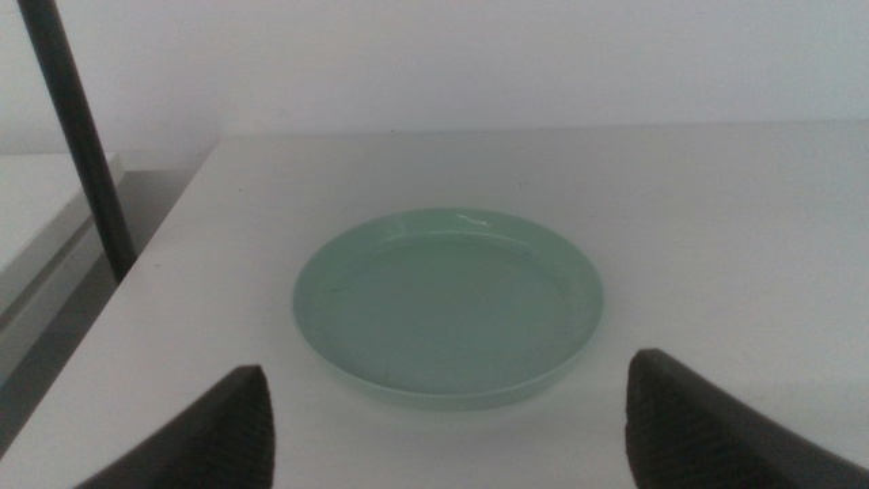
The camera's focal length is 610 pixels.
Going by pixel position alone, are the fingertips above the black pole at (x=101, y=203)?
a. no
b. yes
a.
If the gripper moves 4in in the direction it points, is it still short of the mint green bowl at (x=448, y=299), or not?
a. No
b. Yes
b.
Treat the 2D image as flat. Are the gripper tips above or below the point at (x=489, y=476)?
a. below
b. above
b.
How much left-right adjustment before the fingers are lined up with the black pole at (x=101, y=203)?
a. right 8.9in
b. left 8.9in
b.
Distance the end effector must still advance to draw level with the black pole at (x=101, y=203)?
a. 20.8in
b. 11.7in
b.
